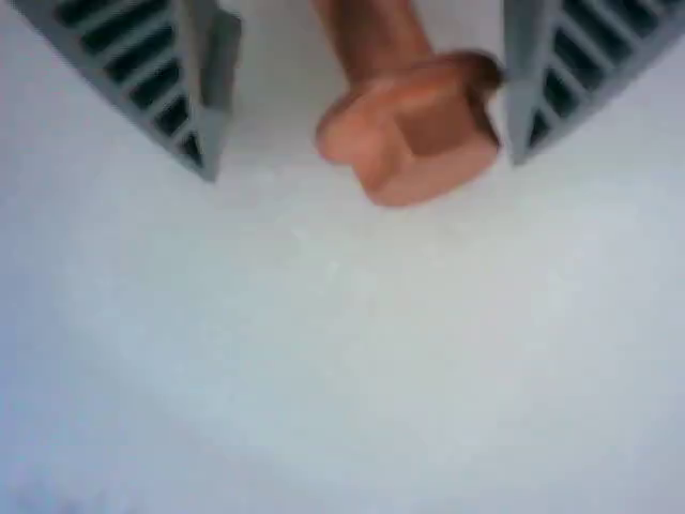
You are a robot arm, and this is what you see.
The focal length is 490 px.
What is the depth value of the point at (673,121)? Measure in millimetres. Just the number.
108

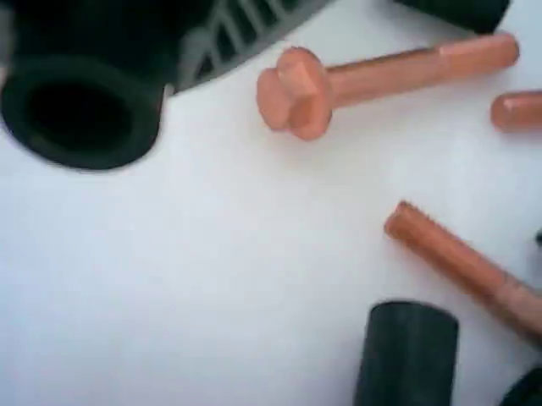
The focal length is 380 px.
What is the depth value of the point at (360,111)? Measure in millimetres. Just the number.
175

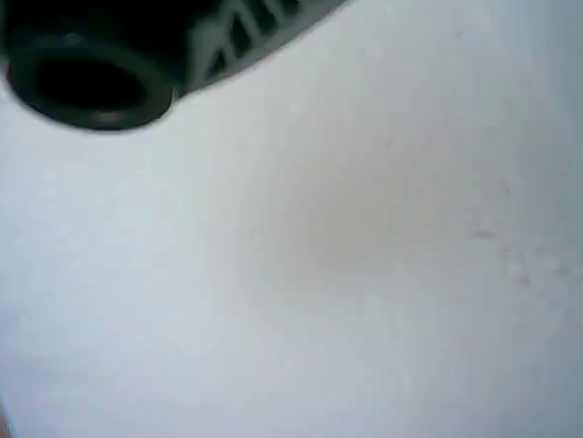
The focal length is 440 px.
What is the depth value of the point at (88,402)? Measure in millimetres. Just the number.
218

